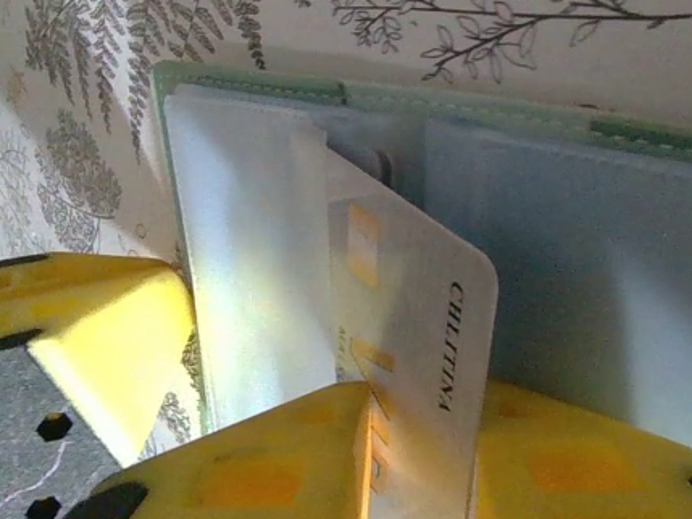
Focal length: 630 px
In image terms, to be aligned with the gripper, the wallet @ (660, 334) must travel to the left.
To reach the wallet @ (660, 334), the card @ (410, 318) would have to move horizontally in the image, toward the right.
